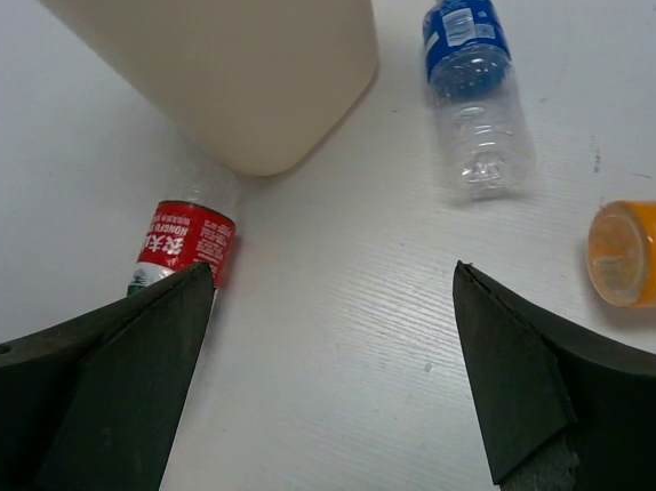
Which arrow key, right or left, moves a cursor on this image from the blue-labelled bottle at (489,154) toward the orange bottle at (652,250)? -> right
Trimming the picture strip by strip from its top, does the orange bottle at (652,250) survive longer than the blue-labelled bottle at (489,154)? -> yes
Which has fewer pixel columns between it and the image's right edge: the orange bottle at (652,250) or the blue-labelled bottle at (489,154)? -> the orange bottle
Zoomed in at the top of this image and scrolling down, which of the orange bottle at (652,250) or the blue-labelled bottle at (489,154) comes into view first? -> the blue-labelled bottle
